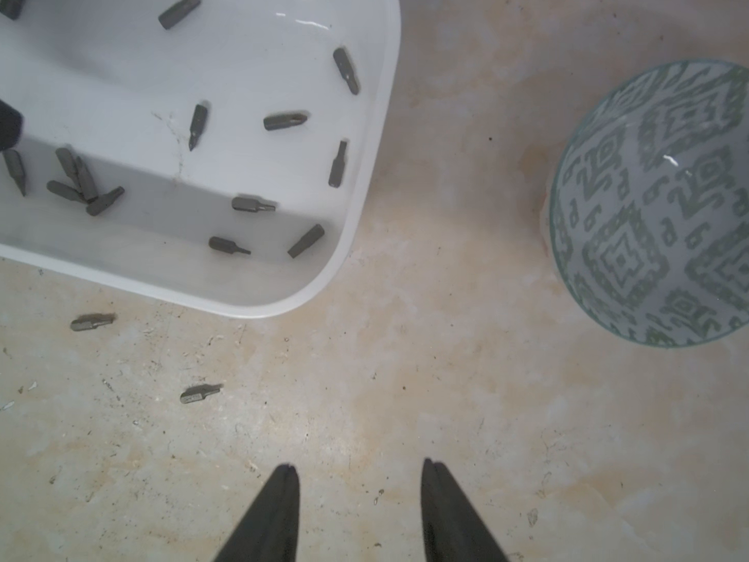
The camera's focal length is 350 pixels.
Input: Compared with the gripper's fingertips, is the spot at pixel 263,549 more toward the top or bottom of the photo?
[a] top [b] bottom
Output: b
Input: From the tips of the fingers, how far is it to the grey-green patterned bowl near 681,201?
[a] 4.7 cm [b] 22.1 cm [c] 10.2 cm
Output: b
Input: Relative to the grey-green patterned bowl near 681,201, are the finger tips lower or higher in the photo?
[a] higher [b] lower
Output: b
